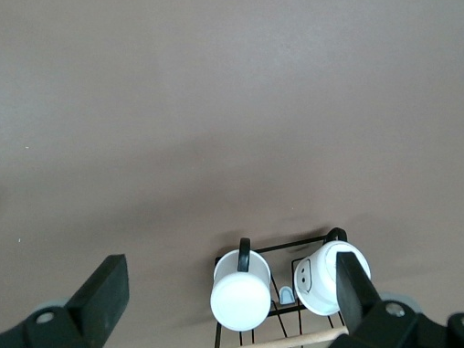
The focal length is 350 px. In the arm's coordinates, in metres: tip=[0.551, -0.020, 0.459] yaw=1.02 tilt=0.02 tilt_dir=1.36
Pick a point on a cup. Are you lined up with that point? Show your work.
Cup: pixel (240, 293)
Spot straight below the gripper: (242, 135)
Error right in the image ≈ -0.004 m
Error up in the image ≈ -0.203 m
Image right, in the arm's axes = (cos(yaw), sin(yaw)) = (cos(1.02), sin(1.02)) = (0.523, 0.852)
Image up, in the arm's axes = (-sin(yaw), cos(yaw)) = (-0.852, 0.523)
Move = error right · image right + error up · image up = -0.004 · (0.523, 0.852) + (-0.203) · (-0.852, 0.523) = (0.171, -0.110) m
New position = tip + move = (0.551, -0.020) + (0.171, -0.110) = (0.722, -0.130) m
Length of the move = √(0.171² + (-0.110)²) = 0.203 m
Lined up (within 0.02 m)? 0.203 ≥ 0.02, so no
